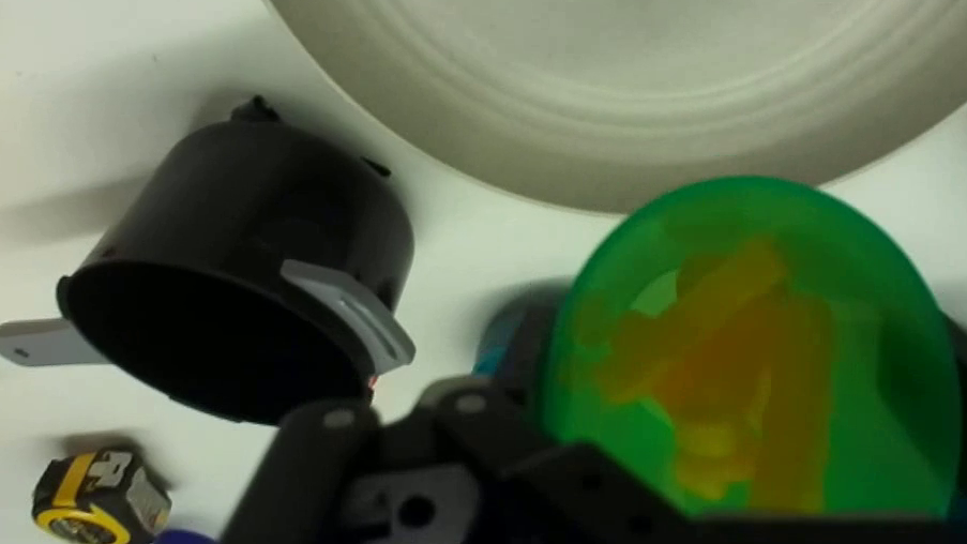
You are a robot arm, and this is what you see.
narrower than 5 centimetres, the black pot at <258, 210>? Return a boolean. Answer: false
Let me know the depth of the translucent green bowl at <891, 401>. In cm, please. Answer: 15.2 centimetres
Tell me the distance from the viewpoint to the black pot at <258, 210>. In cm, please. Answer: 26.6 centimetres
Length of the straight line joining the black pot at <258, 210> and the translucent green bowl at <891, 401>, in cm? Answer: 20.7 centimetres
